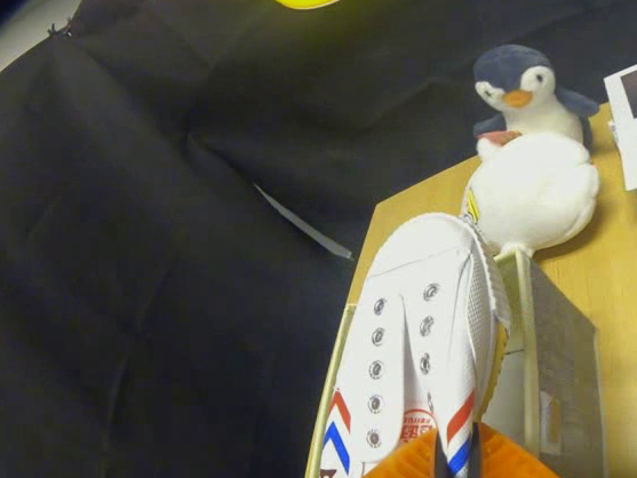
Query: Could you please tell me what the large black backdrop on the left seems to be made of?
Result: It seems to be made of fabric.
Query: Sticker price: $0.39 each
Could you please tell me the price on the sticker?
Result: $0.39 each
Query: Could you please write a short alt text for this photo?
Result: An orange gripper holds a white shoe over a box near plush toys on a wooden surface.
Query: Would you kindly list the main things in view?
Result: Shoe, box, plush toys, table, black backdrop, orange gripper
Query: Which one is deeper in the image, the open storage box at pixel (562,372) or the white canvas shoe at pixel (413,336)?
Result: open storage box
